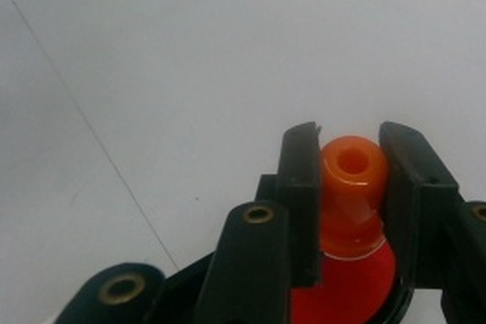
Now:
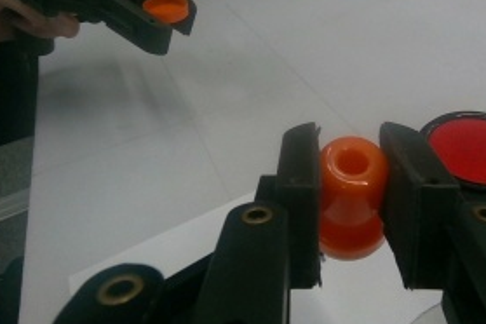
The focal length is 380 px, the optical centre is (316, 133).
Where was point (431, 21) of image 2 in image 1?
[288, 10]
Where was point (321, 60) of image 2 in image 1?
[127, 89]
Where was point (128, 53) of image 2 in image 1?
out of view
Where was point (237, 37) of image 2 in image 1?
[12, 59]
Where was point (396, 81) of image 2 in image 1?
[227, 116]
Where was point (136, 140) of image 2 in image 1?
out of view
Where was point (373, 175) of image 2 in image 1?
on the gripper
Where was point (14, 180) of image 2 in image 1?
out of view
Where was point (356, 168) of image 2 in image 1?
on the gripper
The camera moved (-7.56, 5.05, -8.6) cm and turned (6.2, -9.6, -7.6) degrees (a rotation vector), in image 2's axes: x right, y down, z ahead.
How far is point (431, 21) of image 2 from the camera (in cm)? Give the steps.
Same point in image 1: (288, 10)
Lens distortion: small
Without the rotation = (288, 10) rotated by (-6.2, 9.6, 7.6) degrees = (365, 55)
Shift in x = 365 - 431 = -66 px
Pixels from centre = 365 - 316 = 49 px
Depth = (focal length × move right - pixels from centre × move ahead) / shift = (380 × (-7.56) - 49 × (-8.6)) / (-66) = (-2872.8 - (-421.4)) / (-66) = -2451.4 / (-66) = 37.1 cm
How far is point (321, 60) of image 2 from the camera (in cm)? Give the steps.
Same point in image 1: (127, 89)
Lens distortion: small
Without the rotation = (127, 89) rotated by (-6.2, 9.6, 7.6) degrees = (206, 113)
Shift in x = 206 - 321 = -115 px
Pixels from centre = 206 - 316 = -110 px
Depth = (focal length × move right - pixels from centre × move ahead) / shift = (380 × (-7.56) - (-110) × (-8.6)) / (-115) = (-2872.8 - 946) / (-115) = -3818.8 / (-115) = 33.2 cm
